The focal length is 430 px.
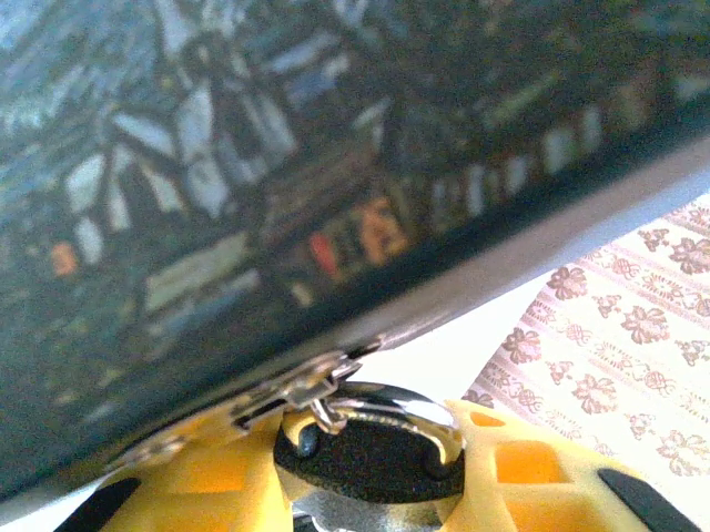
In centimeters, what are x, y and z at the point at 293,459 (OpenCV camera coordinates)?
(-1.1, 3.2, 7.0)

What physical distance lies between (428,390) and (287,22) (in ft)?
1.935

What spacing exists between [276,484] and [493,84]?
0.067 meters

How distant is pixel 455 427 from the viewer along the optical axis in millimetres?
73

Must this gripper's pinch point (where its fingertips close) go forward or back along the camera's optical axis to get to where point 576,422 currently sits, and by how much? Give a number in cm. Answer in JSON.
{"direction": "forward", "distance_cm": 59.6}

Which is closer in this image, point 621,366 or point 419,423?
point 419,423

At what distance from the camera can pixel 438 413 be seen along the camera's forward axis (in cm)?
7.3

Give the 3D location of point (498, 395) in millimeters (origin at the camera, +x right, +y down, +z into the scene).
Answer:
(246, 226, 759)

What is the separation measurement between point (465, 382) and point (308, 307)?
2.327 feet

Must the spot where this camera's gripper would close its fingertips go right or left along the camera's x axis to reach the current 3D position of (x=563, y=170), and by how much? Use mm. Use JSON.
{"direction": "right", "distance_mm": 18}

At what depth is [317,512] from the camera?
6.2cm

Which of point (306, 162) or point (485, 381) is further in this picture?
point (485, 381)

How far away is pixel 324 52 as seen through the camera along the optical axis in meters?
0.047

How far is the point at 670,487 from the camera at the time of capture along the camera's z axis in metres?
0.610

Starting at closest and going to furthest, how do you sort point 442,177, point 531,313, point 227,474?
point 442,177
point 227,474
point 531,313

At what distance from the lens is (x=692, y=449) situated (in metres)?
0.614

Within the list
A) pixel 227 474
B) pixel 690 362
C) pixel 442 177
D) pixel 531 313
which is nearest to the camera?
pixel 442 177

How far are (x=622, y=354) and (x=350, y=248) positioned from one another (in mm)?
790

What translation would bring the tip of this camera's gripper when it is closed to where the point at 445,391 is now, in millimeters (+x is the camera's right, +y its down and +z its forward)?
(129, 155, 559)

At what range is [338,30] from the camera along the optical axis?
0.047 metres

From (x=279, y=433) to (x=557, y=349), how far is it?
2.500ft

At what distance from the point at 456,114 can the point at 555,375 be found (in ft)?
2.564

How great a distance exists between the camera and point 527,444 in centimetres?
7.0

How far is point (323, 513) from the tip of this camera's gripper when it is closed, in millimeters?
25

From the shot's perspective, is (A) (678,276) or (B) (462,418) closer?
(B) (462,418)

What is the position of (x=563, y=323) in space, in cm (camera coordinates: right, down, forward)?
(35.6, 9.8, 75.0)

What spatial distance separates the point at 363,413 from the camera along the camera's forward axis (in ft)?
0.228
